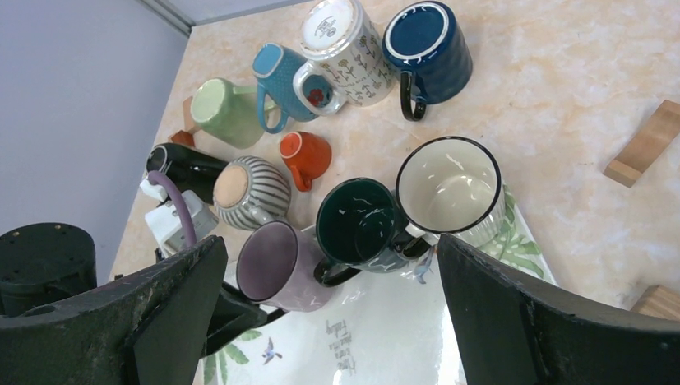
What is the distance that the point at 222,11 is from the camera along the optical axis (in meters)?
0.73

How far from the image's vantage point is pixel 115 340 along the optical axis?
0.247 ft

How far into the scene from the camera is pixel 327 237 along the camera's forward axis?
0.37m

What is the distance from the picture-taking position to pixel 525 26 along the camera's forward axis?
0.41m

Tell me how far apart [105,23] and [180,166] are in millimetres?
410

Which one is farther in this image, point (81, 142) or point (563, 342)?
point (81, 142)

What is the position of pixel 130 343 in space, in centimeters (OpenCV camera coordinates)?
(-4.8, 3.5, 8.0)

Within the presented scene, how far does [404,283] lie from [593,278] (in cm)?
17.8

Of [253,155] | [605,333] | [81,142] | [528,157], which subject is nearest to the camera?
[605,333]

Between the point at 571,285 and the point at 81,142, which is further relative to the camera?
the point at 81,142

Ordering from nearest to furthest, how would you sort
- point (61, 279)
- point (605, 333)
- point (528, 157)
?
point (605, 333) → point (61, 279) → point (528, 157)

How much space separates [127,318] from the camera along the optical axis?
0.261ft

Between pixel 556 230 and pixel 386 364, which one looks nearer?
pixel 556 230

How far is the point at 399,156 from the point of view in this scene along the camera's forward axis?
448mm

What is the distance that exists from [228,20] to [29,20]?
0.32m

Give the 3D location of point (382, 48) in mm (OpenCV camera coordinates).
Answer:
(49, -163, 404)

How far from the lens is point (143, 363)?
0.280 feet

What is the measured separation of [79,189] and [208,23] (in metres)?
0.42

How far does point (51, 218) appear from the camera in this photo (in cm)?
63.7

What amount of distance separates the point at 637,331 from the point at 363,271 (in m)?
0.38

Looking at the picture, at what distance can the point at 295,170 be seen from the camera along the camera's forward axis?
474mm

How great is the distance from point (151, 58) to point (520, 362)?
88.0cm

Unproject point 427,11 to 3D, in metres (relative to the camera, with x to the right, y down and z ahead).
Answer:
(0.095, -0.197, 0.384)
